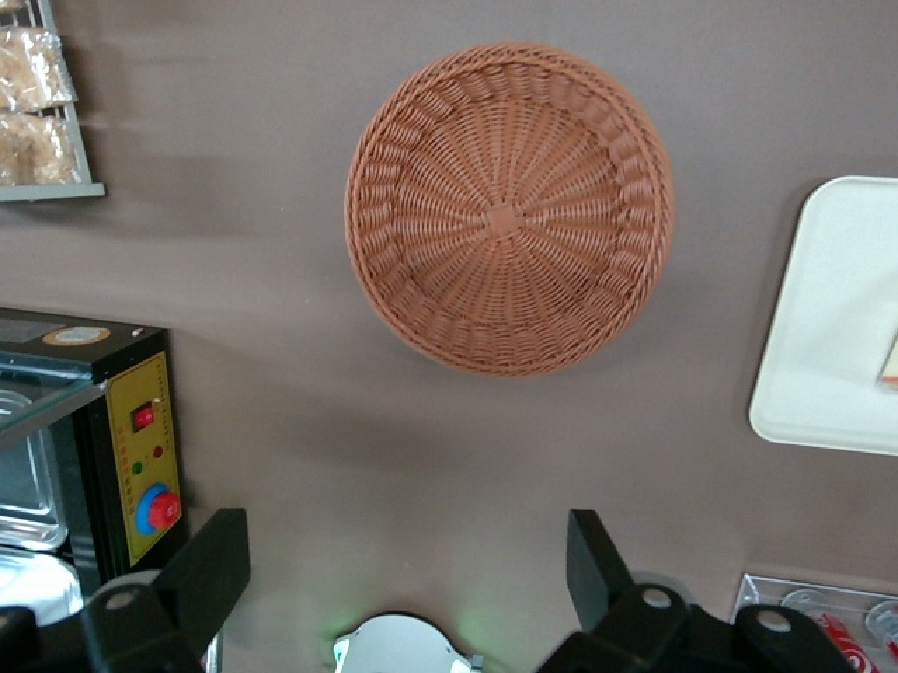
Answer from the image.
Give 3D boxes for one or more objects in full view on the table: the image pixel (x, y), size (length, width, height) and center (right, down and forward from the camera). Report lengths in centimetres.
round wicker basket: [510, 206]; [28.1, 28.1, 5.9]; [5.2, -10.8, 51.0] cm

